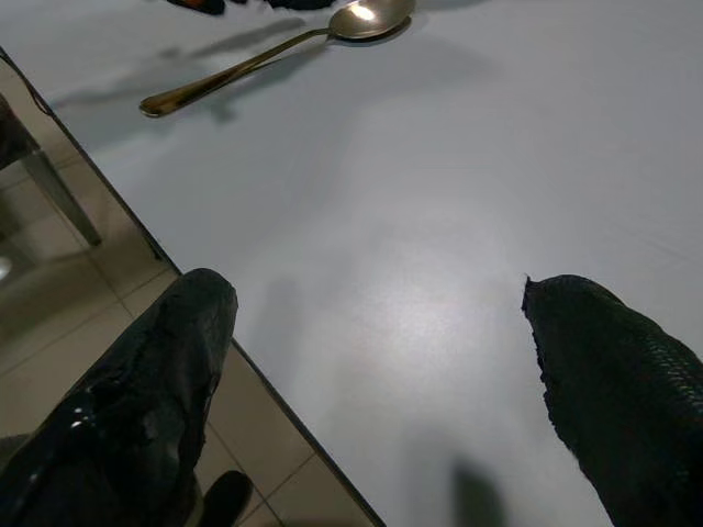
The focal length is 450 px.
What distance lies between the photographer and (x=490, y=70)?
26.0 centimetres

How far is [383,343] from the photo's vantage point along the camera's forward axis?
0.572 ft

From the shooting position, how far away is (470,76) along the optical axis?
259mm

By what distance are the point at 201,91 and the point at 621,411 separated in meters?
0.28

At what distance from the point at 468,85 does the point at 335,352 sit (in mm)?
175

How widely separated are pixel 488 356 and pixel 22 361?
3.310 feet

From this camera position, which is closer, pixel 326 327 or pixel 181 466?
pixel 181 466

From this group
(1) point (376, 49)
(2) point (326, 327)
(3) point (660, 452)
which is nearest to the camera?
(3) point (660, 452)

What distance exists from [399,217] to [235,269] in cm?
7.9

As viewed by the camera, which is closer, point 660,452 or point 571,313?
point 660,452

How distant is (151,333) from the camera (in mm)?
69

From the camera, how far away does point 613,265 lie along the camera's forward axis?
7.11 inches

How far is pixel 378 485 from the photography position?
0.474 ft

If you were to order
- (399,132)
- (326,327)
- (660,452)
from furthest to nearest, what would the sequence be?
(399,132), (326,327), (660,452)

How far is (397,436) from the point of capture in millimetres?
154

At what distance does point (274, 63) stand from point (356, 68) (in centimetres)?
5.4

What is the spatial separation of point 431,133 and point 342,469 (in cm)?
16.8

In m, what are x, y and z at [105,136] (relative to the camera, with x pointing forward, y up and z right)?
(0.262, 0.072, -0.145)

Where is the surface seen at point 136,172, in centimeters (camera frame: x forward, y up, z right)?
(24.4, 4.7, -11.8)

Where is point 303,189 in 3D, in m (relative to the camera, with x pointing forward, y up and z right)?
(0.224, 0.035, -0.024)

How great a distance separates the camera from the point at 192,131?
25.8cm

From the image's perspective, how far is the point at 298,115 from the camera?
0.834ft
